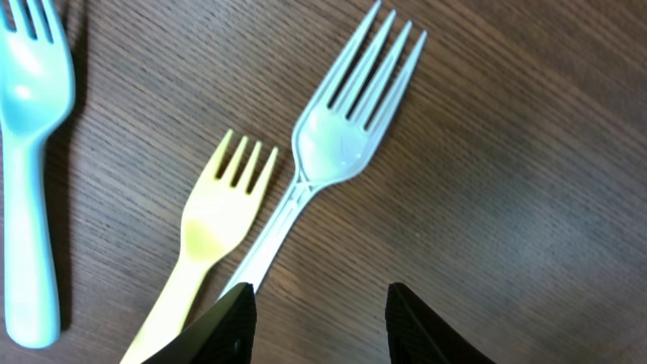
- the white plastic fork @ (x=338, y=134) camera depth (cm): 12.0
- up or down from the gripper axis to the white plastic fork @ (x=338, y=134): up
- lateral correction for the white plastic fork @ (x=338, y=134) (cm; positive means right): 0.6
